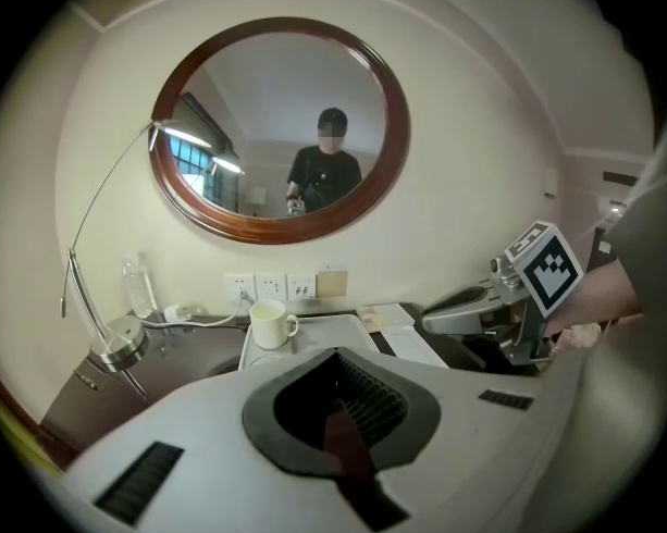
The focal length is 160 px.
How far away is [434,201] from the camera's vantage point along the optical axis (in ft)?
1.75

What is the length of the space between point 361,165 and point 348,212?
0.488 feet

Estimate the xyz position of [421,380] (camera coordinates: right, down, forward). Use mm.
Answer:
(40, 53, 61)

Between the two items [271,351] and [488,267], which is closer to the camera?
[271,351]

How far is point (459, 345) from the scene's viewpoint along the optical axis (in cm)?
40.2

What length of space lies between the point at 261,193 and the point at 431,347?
64.4 centimetres

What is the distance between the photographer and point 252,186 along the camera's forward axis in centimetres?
38.7

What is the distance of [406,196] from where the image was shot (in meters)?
0.51

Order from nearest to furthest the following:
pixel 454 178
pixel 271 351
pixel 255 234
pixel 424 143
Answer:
pixel 271 351, pixel 255 234, pixel 424 143, pixel 454 178

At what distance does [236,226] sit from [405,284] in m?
0.61

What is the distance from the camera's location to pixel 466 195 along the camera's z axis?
55.8 cm

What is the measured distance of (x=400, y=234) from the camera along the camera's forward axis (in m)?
0.55

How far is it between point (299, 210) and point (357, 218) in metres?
0.18

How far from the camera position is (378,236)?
52.8 centimetres

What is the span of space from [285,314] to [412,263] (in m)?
0.49

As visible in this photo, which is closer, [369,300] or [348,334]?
[348,334]

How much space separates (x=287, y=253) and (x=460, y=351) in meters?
0.59

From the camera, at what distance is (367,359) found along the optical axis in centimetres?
8.8

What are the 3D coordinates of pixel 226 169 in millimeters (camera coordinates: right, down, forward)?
(-284, -259, 354)

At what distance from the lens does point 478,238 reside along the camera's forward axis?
25.75 inches

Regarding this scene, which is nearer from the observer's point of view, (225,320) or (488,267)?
(225,320)

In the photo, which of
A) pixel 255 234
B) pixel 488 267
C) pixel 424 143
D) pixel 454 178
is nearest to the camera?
pixel 255 234

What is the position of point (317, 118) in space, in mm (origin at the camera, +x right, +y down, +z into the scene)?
(-46, -412, 361)
